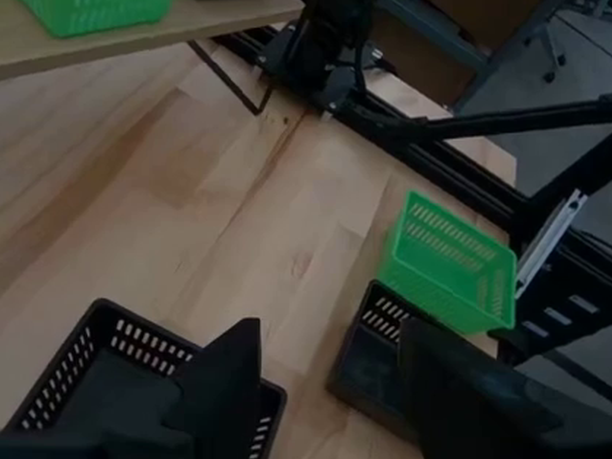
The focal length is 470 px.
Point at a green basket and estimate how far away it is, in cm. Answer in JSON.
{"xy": [73, 13], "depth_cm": 29.6}
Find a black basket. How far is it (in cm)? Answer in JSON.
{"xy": [111, 331], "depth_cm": 34.7}
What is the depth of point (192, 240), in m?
0.449
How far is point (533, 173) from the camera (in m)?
2.508
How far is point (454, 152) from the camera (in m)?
0.685
